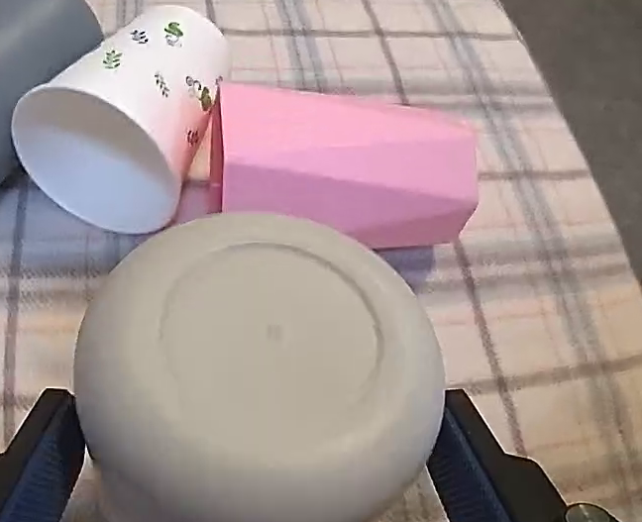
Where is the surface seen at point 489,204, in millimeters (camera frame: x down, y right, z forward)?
(-26, 79, 276)

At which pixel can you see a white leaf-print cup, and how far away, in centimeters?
(118, 140), 20.3 centimeters

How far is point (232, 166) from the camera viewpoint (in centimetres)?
19.0

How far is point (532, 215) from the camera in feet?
0.91

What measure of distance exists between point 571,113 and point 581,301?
0.96 meters

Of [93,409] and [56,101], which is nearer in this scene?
[93,409]

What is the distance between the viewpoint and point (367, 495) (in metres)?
0.09

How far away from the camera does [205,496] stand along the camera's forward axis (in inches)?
3.49

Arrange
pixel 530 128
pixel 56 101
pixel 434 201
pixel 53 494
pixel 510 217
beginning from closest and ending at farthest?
pixel 53 494, pixel 56 101, pixel 434 201, pixel 510 217, pixel 530 128

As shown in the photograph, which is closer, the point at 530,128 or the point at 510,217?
the point at 510,217

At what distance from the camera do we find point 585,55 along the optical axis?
1199 millimetres

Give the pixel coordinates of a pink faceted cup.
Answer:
[346,179]

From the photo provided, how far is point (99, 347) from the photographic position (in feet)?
0.33

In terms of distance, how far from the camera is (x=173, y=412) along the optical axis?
0.09m

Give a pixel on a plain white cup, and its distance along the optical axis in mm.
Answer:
[262,377], 99 mm

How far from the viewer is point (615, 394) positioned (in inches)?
9.22

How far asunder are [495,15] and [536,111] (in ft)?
0.28

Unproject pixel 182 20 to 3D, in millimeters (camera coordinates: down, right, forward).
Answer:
(-100, -56, 234)

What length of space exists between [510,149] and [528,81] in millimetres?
60

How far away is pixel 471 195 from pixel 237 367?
0.15 metres
